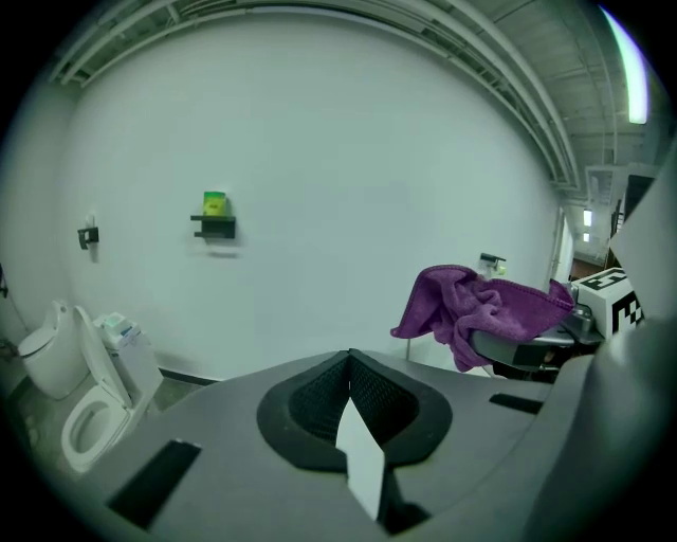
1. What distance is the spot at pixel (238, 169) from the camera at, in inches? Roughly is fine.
23
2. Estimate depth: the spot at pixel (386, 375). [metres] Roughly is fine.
0.07
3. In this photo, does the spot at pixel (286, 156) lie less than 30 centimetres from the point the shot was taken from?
no
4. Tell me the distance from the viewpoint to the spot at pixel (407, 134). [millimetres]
688
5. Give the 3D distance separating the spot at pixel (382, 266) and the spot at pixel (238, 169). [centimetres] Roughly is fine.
86
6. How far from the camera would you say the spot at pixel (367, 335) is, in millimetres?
964
